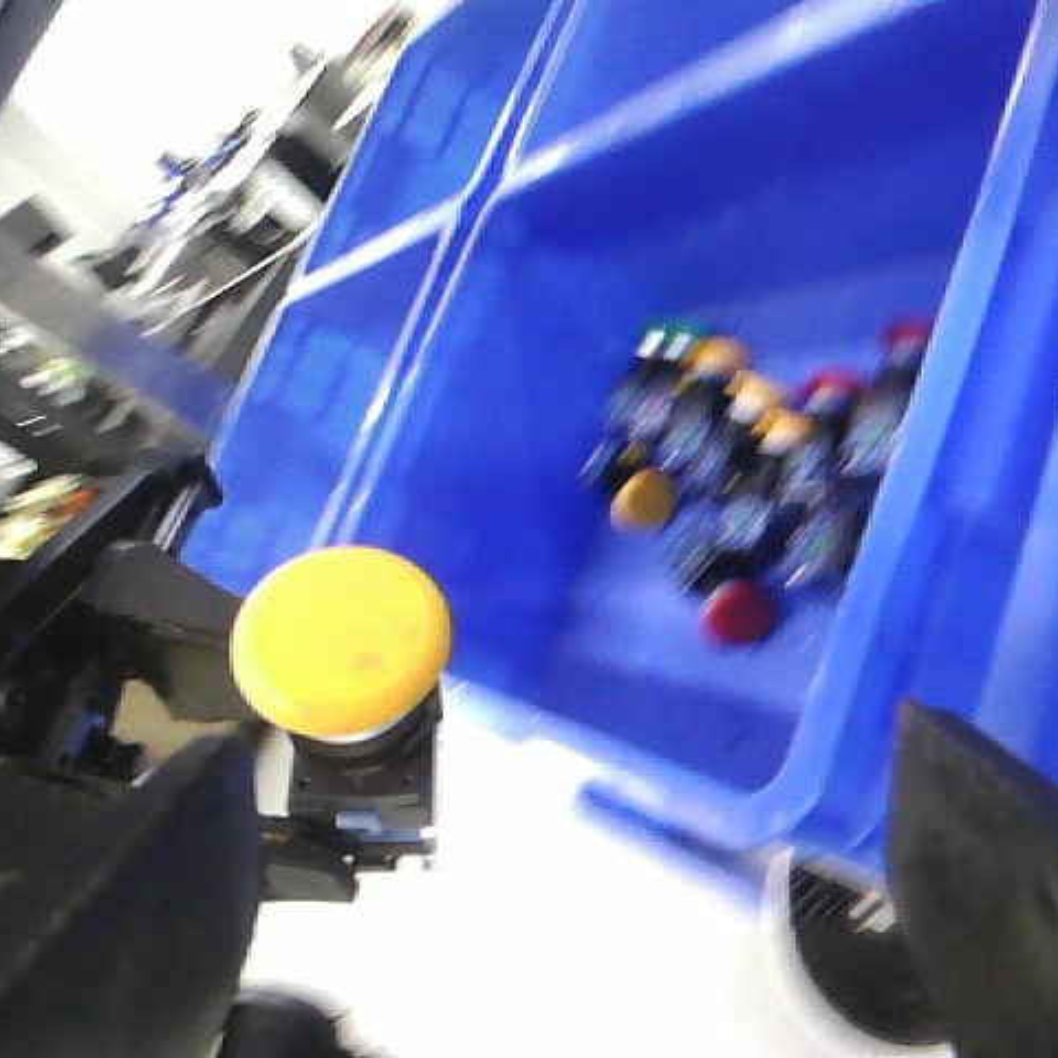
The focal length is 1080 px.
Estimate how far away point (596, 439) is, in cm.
73.0
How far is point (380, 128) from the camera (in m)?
1.132
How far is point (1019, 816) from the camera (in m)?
0.089
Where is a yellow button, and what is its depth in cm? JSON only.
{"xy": [344, 638], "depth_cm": 18.8}
